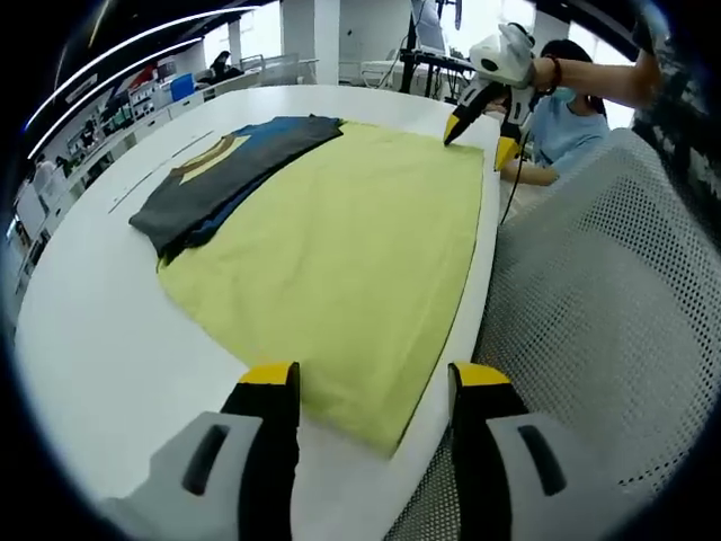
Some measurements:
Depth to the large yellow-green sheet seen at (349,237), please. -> 18.8 cm.
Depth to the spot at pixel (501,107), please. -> 25.1 cm.
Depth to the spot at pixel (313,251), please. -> 17.8 cm.
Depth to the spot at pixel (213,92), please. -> 208.0 cm.
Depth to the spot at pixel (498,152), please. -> 24.7 cm.
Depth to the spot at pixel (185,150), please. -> 32.9 cm.
